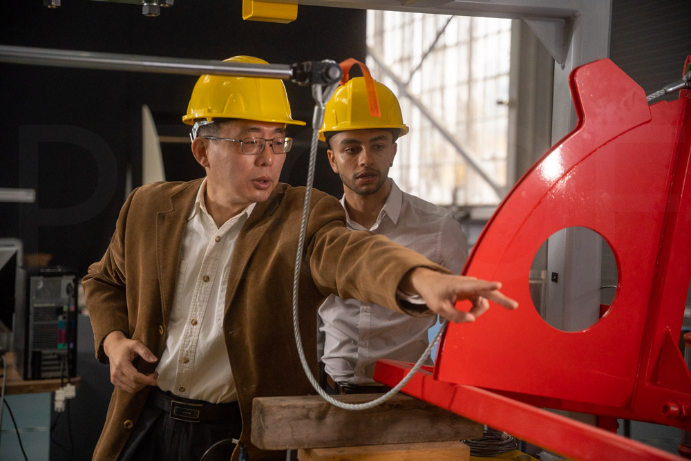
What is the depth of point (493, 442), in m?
1.738
